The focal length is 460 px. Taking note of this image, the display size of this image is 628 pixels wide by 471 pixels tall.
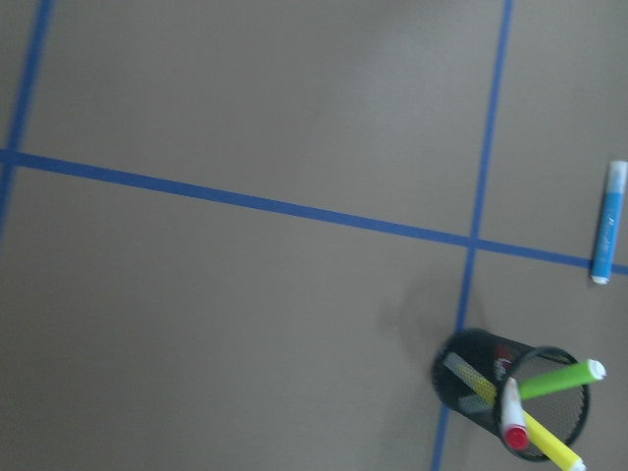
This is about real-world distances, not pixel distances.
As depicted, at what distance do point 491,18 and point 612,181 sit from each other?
9.03 inches

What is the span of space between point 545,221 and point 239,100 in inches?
13.38

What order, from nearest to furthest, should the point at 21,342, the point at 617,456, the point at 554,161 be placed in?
the point at 21,342 < the point at 554,161 < the point at 617,456

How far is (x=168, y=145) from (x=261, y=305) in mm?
153

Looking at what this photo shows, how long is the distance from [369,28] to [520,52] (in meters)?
0.173

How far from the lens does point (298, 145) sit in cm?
40.0

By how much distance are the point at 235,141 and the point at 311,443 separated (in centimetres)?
27.3

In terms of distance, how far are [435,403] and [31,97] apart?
0.437 meters

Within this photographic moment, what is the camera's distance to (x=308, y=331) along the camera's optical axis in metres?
0.405

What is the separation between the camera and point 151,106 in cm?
36.3

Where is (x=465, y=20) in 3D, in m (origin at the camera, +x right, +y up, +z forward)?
(0.151, 0.217, 0.454)

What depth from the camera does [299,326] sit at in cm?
40.3

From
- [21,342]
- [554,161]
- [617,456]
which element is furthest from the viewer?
[617,456]

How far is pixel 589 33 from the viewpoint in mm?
503

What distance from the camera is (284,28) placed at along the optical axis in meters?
0.396

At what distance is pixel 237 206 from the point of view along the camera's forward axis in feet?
1.261

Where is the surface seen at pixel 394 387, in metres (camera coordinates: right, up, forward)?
(0.077, -0.142, 0.433)

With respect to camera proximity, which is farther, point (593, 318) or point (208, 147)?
point (593, 318)

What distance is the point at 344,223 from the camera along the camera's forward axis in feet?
1.359

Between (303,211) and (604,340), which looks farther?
(604,340)

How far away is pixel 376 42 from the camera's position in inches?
16.66

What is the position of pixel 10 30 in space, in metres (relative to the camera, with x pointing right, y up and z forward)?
(-0.224, 0.152, 0.333)

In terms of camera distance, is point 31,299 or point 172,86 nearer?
point 31,299
